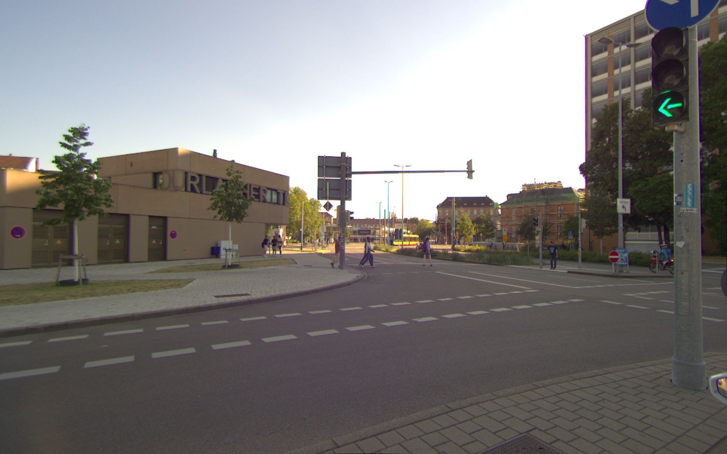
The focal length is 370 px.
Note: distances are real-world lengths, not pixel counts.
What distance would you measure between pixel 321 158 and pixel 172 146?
40.0 ft

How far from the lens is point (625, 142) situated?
3716 centimetres

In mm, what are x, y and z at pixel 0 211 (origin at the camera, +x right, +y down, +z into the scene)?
(-17039, -815, 17353)

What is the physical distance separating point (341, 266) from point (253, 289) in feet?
32.0

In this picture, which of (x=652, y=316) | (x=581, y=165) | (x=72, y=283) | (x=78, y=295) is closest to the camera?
(x=652, y=316)

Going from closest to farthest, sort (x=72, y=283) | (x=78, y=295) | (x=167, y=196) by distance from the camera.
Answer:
(x=78, y=295)
(x=72, y=283)
(x=167, y=196)

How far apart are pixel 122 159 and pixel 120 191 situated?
7.35m

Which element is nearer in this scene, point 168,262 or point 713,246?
point 168,262

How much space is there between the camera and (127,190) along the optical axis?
2255cm

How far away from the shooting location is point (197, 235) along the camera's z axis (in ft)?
89.9

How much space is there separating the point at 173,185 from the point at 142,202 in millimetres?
2654

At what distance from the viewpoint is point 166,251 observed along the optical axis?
985 inches

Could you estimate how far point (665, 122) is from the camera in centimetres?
341

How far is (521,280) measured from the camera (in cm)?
1333

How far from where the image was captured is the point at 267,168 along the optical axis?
3478 cm

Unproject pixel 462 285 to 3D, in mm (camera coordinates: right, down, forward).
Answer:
(3110, 1712, 12004)

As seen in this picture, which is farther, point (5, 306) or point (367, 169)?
point (367, 169)

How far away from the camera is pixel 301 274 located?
49.8 ft

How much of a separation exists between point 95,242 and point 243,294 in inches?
664

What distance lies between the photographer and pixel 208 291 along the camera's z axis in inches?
401

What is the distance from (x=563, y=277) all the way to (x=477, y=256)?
620 inches

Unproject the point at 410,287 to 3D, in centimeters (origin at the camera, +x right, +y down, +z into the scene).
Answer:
(135, 169, 1136)

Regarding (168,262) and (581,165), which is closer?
(168,262)
